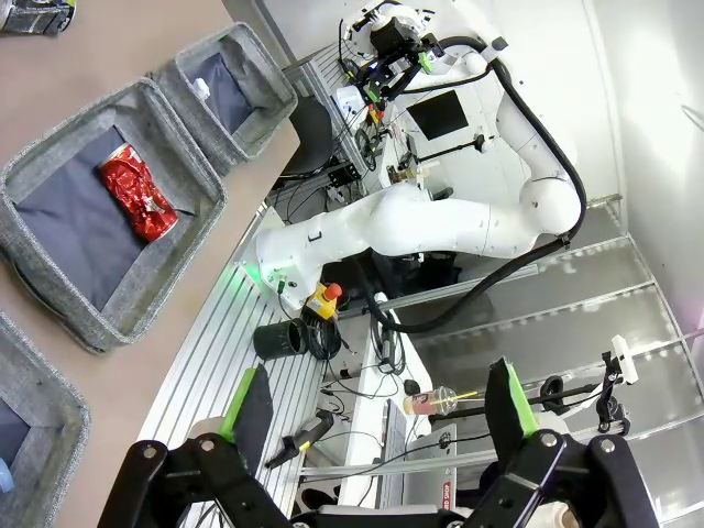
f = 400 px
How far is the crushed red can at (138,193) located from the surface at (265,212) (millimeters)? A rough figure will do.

about 574 millimetres

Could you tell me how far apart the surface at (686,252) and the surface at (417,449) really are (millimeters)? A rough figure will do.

about 2391 millimetres

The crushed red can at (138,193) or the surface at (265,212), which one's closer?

the crushed red can at (138,193)

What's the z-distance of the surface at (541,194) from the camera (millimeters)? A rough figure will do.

about 674 millimetres

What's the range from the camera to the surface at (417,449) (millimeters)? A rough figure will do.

about 1111 millimetres

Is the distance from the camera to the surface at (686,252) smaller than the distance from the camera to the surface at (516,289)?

yep

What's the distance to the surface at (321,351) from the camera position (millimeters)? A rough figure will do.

about 1053 millimetres

